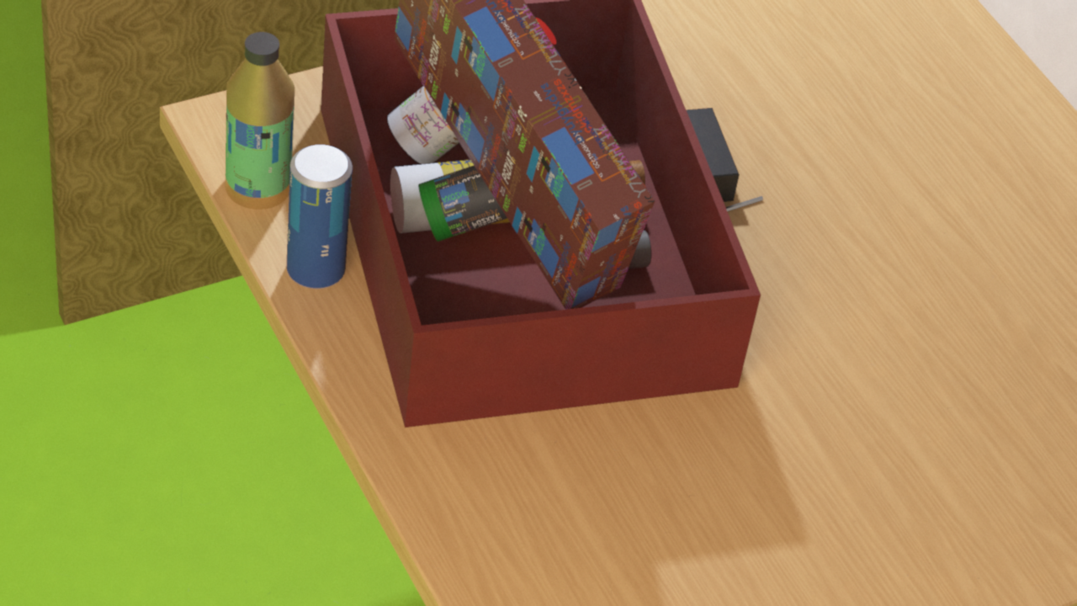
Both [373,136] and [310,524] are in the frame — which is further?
[310,524]

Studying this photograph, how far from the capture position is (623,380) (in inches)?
83.98

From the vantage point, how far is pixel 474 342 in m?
2.047

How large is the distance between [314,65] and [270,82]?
693 millimetres

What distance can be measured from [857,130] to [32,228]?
115.1cm

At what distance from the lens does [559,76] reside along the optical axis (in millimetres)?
1992

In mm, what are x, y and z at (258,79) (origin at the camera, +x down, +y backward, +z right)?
(-196, -2168, -245)

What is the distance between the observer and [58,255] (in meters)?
2.901

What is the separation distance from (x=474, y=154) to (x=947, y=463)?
0.489 m

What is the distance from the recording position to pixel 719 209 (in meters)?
2.157

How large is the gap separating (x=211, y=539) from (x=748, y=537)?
903 millimetres

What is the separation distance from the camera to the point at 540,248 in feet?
6.895

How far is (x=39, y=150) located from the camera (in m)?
3.175

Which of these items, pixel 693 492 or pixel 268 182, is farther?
pixel 268 182

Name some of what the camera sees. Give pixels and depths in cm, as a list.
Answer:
- box (531, 139): 199.0 cm

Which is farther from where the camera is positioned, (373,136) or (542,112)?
(373,136)

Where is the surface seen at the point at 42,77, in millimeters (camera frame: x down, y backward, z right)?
(-297, -3268, -655)

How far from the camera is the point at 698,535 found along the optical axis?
2.062 meters
